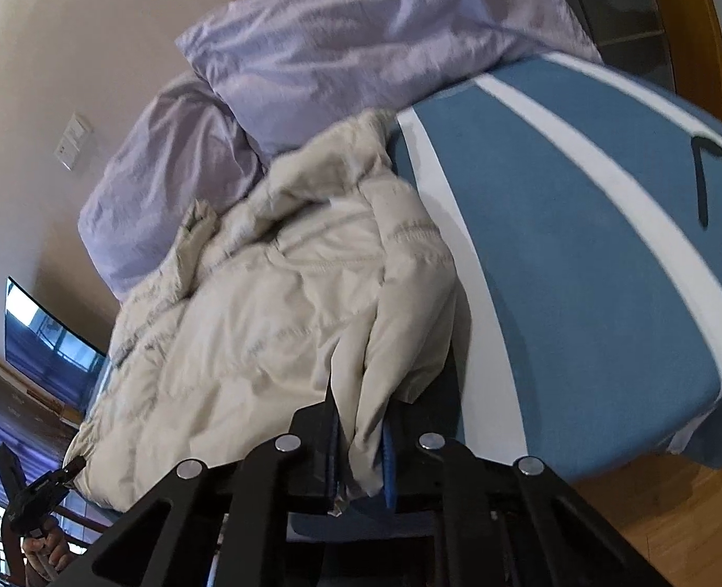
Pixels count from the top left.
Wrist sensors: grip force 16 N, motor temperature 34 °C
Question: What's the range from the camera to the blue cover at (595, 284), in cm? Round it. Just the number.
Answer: 14

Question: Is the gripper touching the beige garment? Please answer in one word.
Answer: Yes

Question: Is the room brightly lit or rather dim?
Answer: The room is rather dim, with soft, muted light.

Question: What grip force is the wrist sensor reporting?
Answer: The reported grip force is 16 N.

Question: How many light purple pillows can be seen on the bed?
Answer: There are two light purple pillows on the bed.

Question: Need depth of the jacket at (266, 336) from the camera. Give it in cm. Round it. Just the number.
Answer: 19

